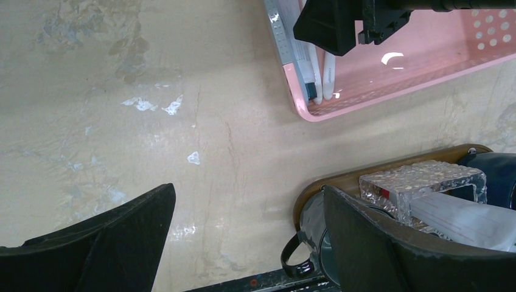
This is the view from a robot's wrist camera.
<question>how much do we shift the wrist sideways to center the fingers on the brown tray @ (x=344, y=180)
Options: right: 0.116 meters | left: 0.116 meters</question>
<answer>right: 0.116 meters</answer>
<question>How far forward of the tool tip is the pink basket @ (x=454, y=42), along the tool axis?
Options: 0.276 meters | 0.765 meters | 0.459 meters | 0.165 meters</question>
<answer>0.276 meters</answer>
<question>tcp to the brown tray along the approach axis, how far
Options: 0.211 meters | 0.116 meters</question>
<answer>0.116 meters</answer>
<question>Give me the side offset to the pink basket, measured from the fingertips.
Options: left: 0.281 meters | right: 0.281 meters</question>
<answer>right: 0.281 meters</answer>
